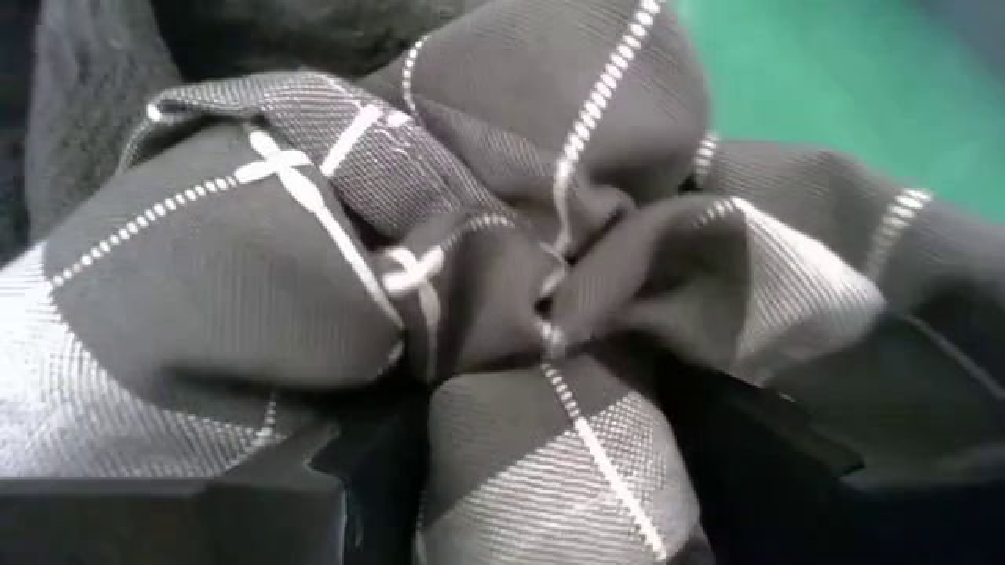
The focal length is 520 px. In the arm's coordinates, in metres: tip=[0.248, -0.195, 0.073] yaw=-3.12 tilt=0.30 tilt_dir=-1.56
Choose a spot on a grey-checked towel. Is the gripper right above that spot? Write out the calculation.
Grey-checked towel: pixel (542, 336)
Spot straight below the gripper: (556, 370)
Gap right in the picture ~ -0.005 m
Gap up in the picture ~ 0.011 m
Picture right, in the arm's axes = (cos(yaw), sin(yaw)) = (cos(-3.12), sin(-3.12)) = (-1.000, -0.022)
Picture up, in the arm's axes = (-sin(yaw), cos(yaw)) = (0.022, -1.000)
Move = gap right * picture right + gap up * picture up = -0.005 * (-1.000, -0.022) + 0.011 * (0.022, -1.000) = (0.005, -0.011) m
Target = tip + move = (0.248, -0.195) + (0.005, -0.011) = (0.253, -0.206) m
Distance to move = sqrt(0.005**2 + (-0.011)**2) = 0.012 m
Lined up (within 0.02 m)? 0.012 < 0.02, so yes
